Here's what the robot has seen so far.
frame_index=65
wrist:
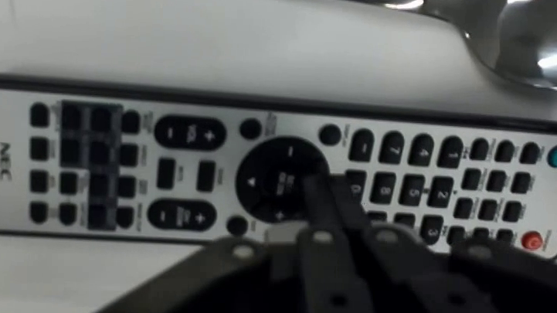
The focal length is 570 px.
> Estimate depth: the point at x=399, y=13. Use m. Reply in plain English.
The camera sees the point at x=399, y=13 at a depth of 0.191 meters.
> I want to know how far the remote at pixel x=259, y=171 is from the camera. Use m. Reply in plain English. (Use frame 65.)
The remote at pixel x=259, y=171 appears at a camera distance of 0.180 meters.
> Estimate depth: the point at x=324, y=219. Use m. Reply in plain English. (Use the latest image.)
The estimated depth of the point at x=324, y=219 from the camera is 0.140 meters.
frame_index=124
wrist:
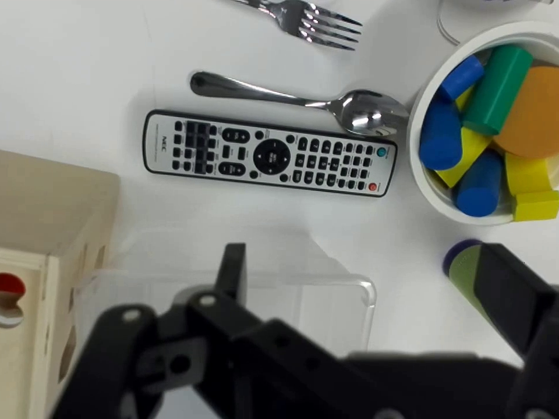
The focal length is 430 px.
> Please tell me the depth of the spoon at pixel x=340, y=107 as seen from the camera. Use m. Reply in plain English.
From where the picture was taken, the spoon at pixel x=340, y=107 is about 0.351 meters away.
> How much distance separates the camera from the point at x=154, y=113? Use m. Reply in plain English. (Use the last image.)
The estimated depth of the point at x=154, y=113 from the camera is 0.327 meters.
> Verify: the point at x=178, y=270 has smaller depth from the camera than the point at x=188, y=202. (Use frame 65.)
Yes.
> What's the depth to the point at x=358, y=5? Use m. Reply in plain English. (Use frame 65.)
The camera sees the point at x=358, y=5 at a depth of 0.187 meters.
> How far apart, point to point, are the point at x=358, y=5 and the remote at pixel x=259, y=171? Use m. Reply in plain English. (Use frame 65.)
The straight-line distance between the point at x=358, y=5 and the remote at pixel x=259, y=171 is 0.063 meters.
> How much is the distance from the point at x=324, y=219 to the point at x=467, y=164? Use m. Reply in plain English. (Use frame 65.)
A straight line from the point at x=324, y=219 to the point at x=467, y=164 would be 0.077 meters long.
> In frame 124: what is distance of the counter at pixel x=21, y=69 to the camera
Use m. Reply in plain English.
The camera is separated from the counter at pixel x=21, y=69 by 0.317 meters.
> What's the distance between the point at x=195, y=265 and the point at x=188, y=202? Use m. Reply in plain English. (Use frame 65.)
The point at x=195, y=265 and the point at x=188, y=202 are 0.065 meters apart.
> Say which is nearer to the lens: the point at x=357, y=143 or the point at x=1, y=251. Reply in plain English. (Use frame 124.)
Depth-wise, of the point at x=357, y=143 and the point at x=1, y=251, the nearer is the point at x=1, y=251.
